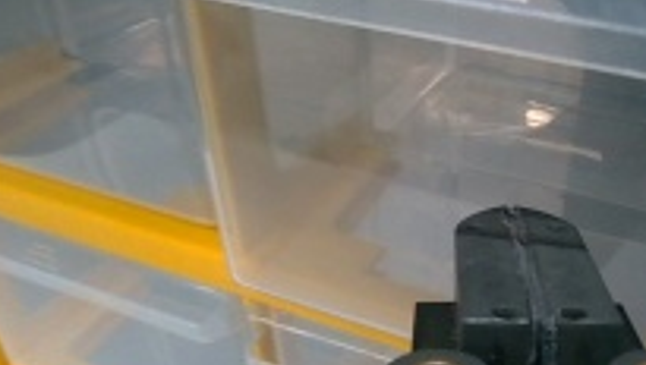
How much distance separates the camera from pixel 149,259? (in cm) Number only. 17.8
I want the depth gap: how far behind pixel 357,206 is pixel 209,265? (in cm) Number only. 2.6
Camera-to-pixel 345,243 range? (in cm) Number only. 15.1
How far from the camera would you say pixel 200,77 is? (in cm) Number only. 13.8
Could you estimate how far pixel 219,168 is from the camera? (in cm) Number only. 14.9
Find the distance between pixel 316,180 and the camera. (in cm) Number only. 14.9
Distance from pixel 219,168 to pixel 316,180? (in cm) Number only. 2.0
